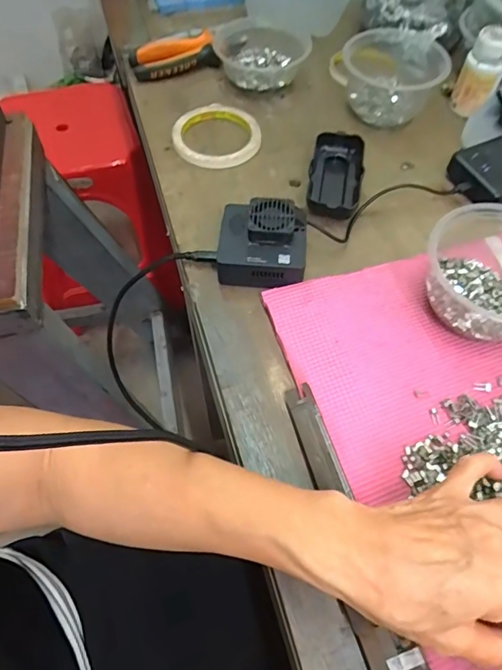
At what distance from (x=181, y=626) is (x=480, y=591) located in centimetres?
39.0

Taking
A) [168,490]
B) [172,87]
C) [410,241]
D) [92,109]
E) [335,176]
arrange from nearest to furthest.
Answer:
1. [168,490]
2. [410,241]
3. [335,176]
4. [172,87]
5. [92,109]

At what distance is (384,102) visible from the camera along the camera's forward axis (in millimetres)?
541

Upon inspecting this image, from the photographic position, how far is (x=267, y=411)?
0.365 m

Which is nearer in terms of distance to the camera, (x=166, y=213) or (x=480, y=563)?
(x=480, y=563)

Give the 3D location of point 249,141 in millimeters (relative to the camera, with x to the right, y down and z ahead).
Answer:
(-2, -213, 510)

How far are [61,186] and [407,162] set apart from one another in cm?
47.8

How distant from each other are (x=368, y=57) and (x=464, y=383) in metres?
0.458

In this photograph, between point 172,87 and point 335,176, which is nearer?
point 335,176

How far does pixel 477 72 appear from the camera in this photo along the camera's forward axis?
1.667 feet

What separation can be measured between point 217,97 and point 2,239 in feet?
0.988

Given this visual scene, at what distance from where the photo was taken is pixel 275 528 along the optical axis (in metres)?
0.255

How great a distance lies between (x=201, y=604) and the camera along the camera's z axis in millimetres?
515

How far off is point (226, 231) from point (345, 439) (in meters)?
0.210

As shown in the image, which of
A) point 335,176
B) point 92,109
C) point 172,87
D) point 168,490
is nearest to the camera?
point 168,490

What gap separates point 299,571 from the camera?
0.817 ft

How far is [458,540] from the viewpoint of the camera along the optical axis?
0.804 feet

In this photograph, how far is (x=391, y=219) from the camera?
0.465 meters

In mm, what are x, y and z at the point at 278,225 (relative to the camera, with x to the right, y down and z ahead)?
(24, -96, 402)

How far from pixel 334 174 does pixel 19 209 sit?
345 millimetres

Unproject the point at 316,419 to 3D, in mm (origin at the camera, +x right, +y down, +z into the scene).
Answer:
(48, 62, 342)

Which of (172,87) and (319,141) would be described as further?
(172,87)

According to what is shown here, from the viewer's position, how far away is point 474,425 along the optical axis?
342 mm
